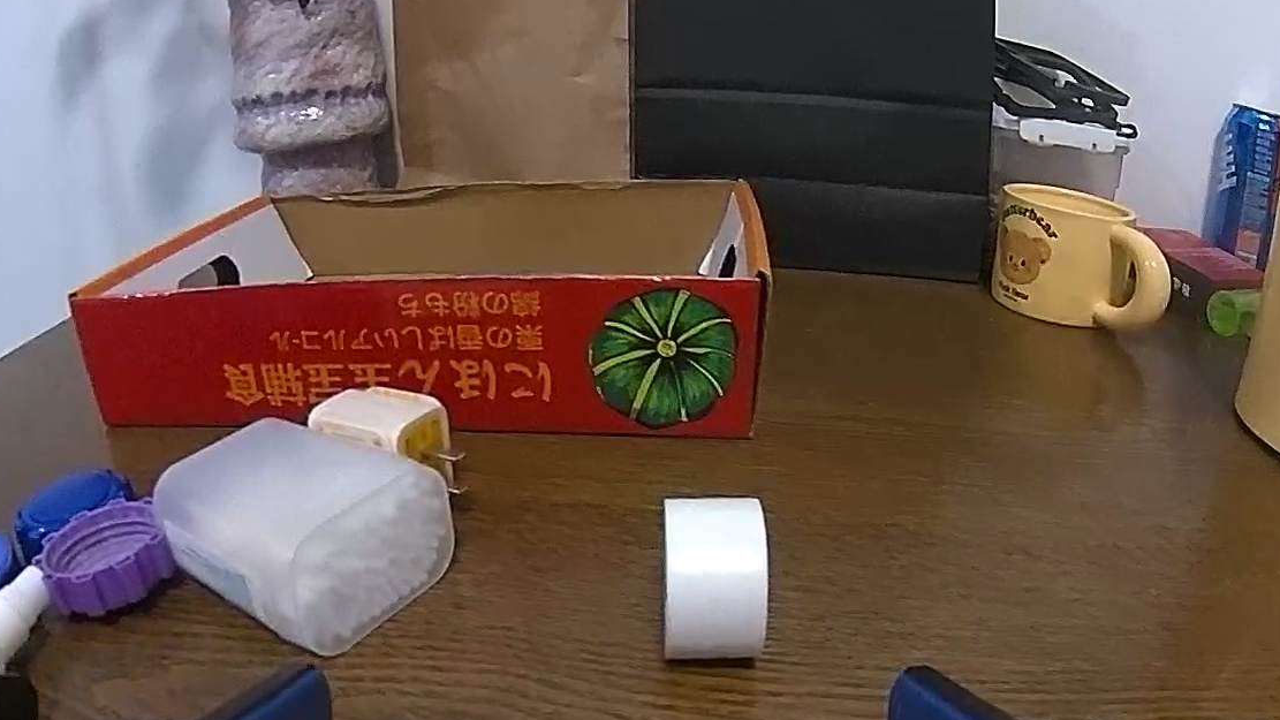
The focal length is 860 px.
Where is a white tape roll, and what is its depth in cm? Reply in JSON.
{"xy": [716, 561], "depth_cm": 21.2}
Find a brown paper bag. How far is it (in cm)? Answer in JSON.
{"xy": [510, 20], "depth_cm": 59.2}
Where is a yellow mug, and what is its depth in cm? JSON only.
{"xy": [1068, 249], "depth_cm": 46.8}
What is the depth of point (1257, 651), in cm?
21.9
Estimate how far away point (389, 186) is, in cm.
73.0
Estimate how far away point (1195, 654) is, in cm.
22.3
